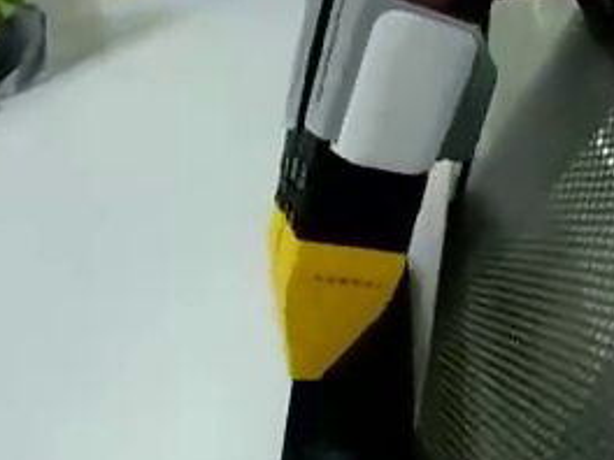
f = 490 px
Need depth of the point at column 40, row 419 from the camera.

15.3 centimeters

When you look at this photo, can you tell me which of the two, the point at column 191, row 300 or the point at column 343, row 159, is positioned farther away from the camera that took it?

the point at column 191, row 300

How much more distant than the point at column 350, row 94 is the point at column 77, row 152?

22.7 centimeters

